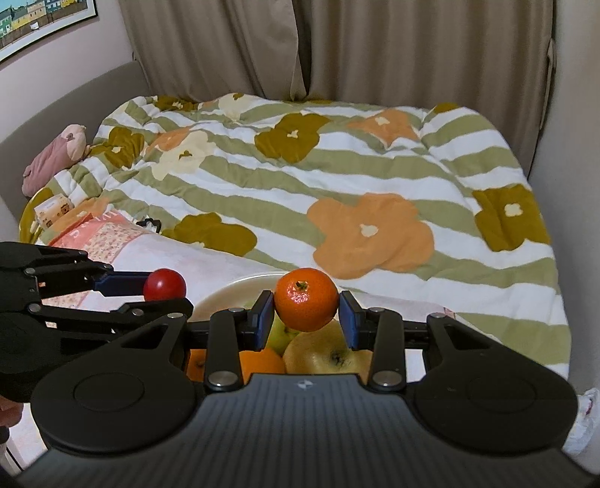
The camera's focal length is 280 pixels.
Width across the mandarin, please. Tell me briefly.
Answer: About 3.2 cm across.
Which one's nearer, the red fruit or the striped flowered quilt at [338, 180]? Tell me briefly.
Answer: Should be the red fruit.
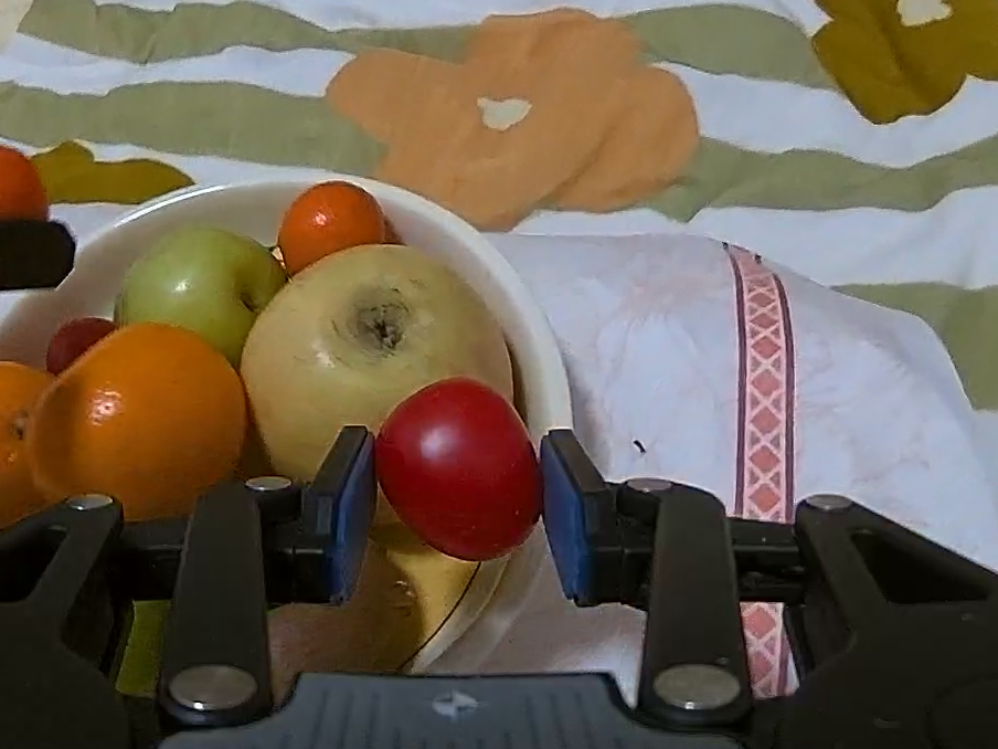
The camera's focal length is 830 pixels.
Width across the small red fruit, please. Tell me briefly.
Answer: About 2.7 cm across.
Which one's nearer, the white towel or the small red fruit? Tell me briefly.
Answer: Should be the small red fruit.
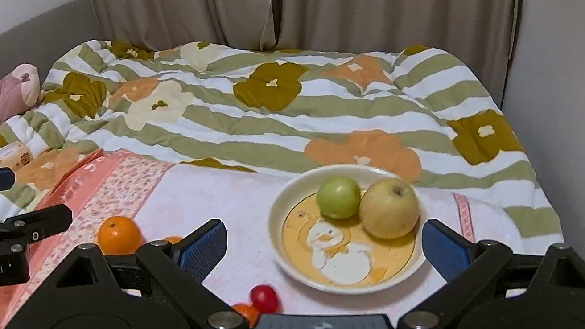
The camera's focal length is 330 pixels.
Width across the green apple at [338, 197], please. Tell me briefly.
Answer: About 5.5 cm across.
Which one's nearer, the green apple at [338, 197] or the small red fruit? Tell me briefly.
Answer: Should be the small red fruit.
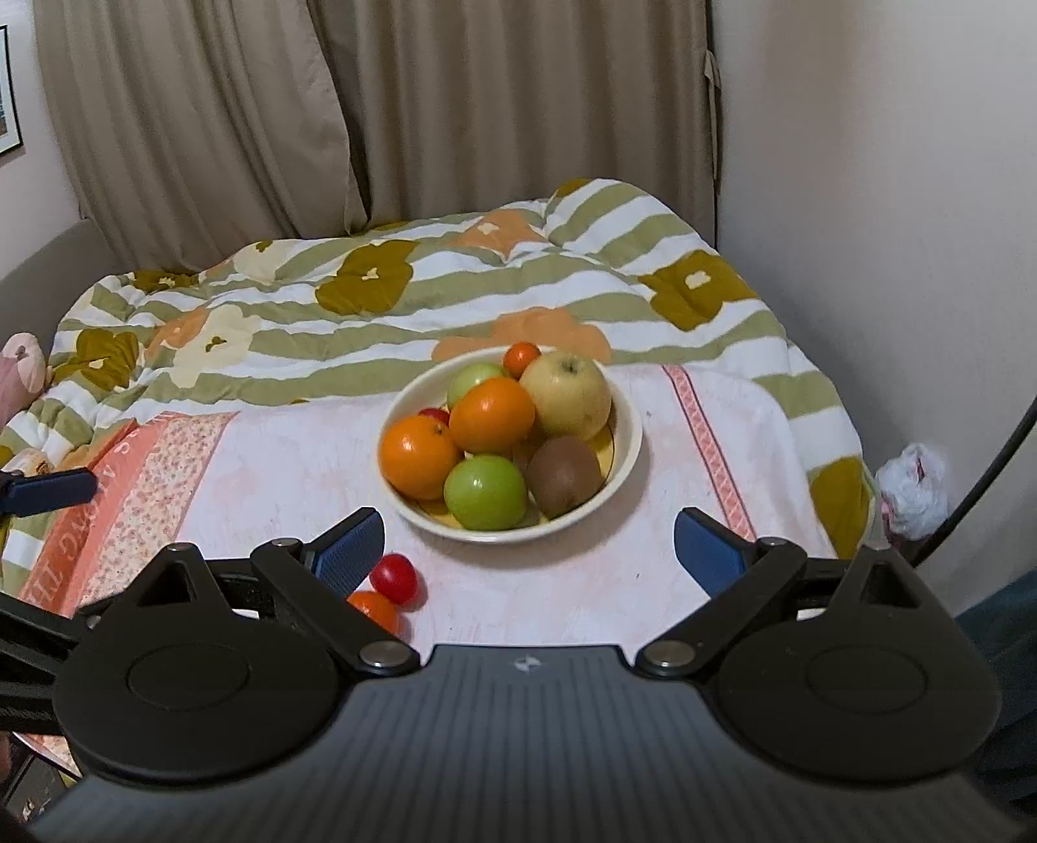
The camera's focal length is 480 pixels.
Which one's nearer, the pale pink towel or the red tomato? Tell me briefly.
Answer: Should be the red tomato.
